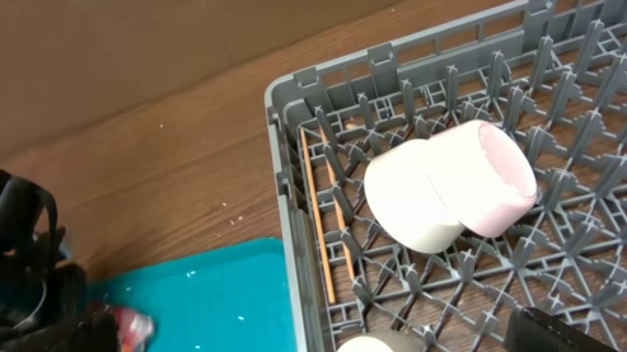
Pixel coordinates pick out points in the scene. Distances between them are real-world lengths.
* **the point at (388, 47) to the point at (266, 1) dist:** 22.7cm
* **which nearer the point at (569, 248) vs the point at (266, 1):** the point at (569, 248)
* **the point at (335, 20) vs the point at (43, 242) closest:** the point at (43, 242)
